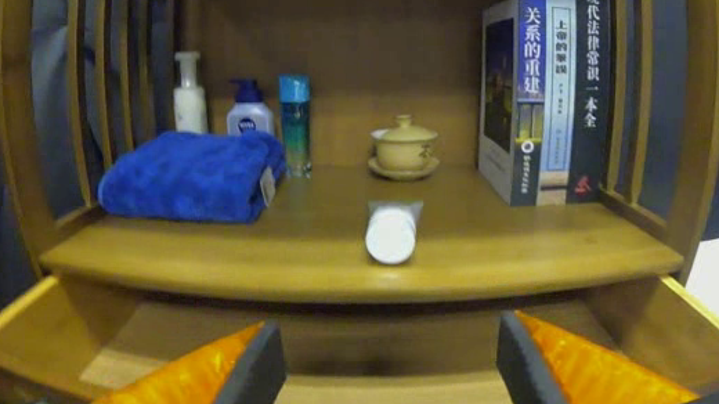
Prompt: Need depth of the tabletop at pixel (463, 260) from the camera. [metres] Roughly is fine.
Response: Estimated at 0.40 metres.

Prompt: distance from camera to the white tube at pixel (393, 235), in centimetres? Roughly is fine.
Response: The camera is 39 centimetres from the white tube at pixel (393, 235).

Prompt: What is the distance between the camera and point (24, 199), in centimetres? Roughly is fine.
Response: Close to 33 centimetres.

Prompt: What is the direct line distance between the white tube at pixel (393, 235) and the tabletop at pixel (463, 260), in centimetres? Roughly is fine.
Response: That's roughly 7 centimetres.

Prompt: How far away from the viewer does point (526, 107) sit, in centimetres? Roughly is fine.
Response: About 46 centimetres from the camera.

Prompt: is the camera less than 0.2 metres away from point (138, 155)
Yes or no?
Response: no

